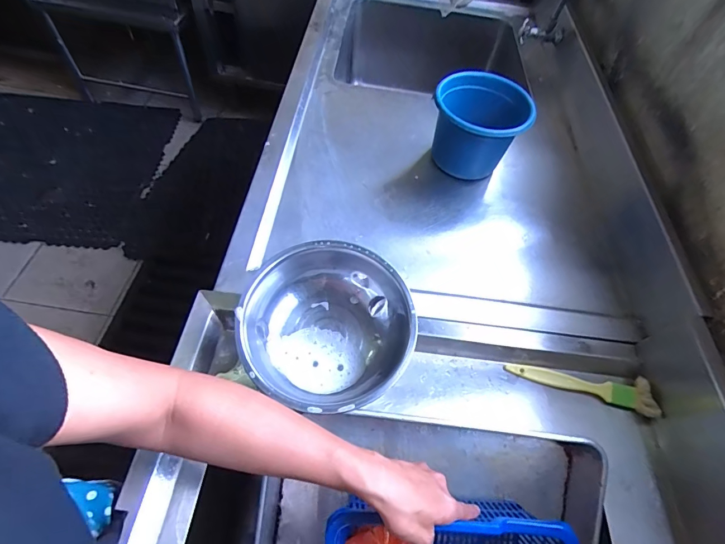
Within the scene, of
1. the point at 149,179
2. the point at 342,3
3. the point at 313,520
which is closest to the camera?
the point at 313,520

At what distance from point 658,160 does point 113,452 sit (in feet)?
3.26

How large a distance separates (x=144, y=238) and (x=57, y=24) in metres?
1.06

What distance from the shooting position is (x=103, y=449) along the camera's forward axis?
1.642 feet

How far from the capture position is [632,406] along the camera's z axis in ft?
1.77

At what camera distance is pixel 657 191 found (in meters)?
0.67

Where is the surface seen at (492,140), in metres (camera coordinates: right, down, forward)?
(0.242, -0.244, 0.710)

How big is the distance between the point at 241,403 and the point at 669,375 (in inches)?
23.12

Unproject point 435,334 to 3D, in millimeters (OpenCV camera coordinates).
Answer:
(111, 94, 578)

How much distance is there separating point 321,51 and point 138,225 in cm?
110.7

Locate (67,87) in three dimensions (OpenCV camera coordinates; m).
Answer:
(-1.493, -0.931, 1.935)

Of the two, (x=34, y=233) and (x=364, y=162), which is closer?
(x=364, y=162)

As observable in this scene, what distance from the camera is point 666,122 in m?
0.70

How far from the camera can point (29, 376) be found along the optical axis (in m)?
0.21

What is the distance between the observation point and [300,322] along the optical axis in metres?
0.56

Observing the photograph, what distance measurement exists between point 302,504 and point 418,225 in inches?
18.79

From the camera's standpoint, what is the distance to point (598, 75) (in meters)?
0.93

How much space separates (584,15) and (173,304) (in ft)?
5.45

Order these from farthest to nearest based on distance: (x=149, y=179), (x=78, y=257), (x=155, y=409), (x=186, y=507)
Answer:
(x=149, y=179), (x=78, y=257), (x=186, y=507), (x=155, y=409)

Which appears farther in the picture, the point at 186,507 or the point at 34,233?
the point at 34,233

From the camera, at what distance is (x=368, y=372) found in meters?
0.52

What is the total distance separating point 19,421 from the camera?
20.2cm

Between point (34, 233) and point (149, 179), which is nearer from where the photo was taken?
point (34, 233)
